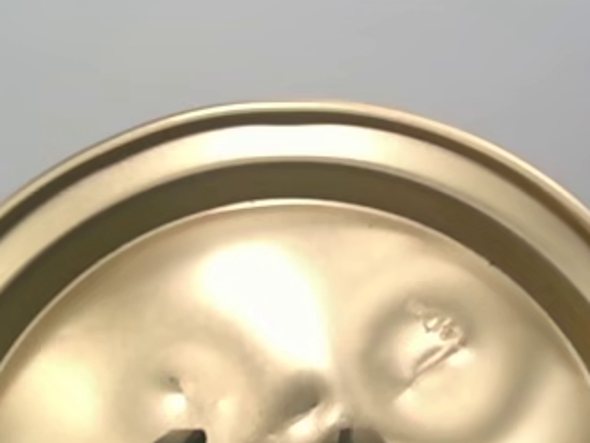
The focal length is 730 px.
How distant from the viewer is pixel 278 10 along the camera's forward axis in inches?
19.44

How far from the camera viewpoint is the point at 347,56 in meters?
0.49

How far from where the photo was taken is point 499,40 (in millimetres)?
486

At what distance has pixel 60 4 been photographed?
496 mm

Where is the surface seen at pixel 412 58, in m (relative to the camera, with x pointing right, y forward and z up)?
(0.078, 0.485, 0.107)

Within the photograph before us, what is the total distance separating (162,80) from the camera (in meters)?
0.48

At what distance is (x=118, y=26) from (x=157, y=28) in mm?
25

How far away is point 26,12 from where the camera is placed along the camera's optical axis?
494mm

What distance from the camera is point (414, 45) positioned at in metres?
0.49

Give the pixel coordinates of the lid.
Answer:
(488, 391)

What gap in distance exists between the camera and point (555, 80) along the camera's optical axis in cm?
47.5

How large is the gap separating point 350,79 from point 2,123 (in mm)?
224

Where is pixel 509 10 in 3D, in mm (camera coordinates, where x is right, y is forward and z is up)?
(145, 491, 143)
